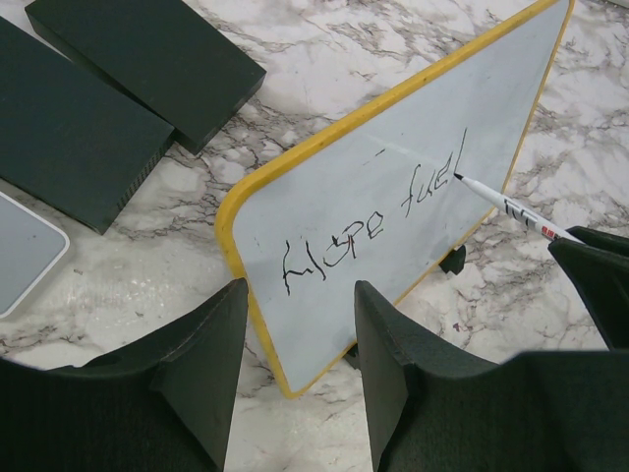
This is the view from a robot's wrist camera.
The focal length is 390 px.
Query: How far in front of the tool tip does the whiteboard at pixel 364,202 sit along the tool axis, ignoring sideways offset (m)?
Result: The whiteboard at pixel 364,202: 0.069 m.
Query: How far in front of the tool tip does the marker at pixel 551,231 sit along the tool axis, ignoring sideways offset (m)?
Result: The marker at pixel 551,231: 0.082 m.
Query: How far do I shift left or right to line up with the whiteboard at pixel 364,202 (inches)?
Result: It's 1.3 in right.
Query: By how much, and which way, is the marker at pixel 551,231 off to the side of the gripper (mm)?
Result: It comes to 158 mm right.
